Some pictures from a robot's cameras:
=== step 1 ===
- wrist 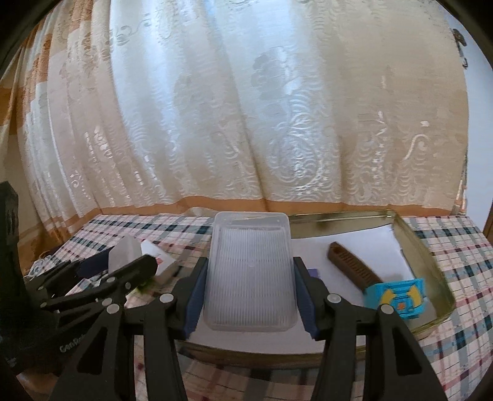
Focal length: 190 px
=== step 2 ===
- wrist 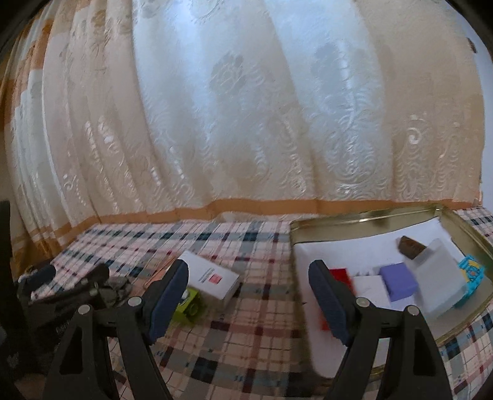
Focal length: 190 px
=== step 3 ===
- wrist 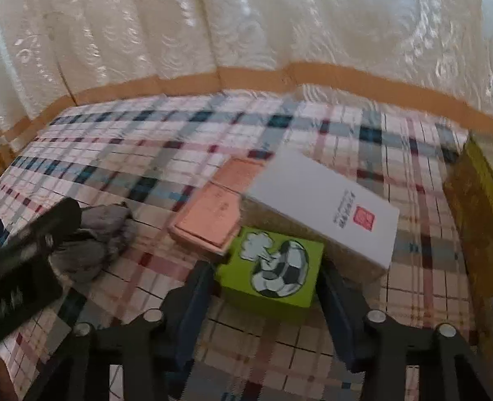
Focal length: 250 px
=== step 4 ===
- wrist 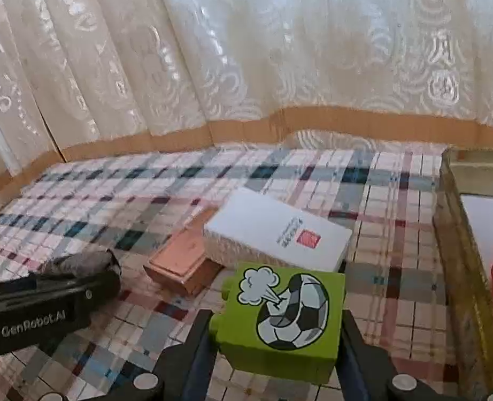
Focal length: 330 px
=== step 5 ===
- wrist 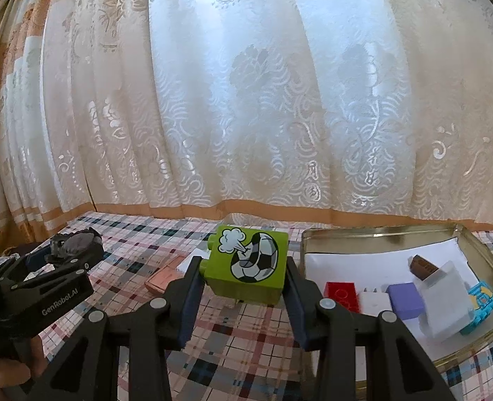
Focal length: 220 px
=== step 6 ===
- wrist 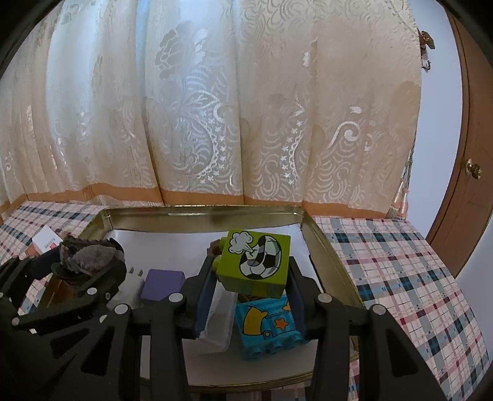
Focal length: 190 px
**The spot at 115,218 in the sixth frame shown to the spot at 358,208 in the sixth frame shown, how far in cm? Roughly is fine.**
41 cm

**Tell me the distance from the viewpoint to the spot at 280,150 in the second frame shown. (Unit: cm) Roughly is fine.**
29 cm

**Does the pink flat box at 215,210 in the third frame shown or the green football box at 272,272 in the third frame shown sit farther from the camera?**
the pink flat box

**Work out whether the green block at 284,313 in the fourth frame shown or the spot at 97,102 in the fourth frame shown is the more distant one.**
the spot at 97,102 in the fourth frame shown

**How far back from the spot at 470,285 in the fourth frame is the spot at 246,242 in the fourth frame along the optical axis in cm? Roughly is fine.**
6 cm

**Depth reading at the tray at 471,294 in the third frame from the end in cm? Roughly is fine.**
11 cm

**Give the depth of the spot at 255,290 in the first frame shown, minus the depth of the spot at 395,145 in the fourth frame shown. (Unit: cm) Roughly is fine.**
-19 cm

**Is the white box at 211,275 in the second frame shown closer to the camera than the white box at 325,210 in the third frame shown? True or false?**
false

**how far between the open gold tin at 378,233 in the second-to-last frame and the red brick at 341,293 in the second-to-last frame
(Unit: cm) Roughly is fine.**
12 cm

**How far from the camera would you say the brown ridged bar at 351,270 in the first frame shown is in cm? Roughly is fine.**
20 cm

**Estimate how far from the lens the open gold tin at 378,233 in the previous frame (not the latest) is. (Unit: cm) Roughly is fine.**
25 cm

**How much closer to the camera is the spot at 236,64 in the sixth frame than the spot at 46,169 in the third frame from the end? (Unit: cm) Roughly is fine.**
33 cm

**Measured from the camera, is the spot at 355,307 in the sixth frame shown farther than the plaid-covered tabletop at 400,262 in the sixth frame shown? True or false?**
false

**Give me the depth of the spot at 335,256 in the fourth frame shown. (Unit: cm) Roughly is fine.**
17 cm

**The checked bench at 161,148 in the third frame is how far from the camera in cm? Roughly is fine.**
22 cm

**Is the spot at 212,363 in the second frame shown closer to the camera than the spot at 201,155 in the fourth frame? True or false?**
true

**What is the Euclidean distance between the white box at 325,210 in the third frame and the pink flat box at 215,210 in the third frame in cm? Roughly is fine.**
6 cm

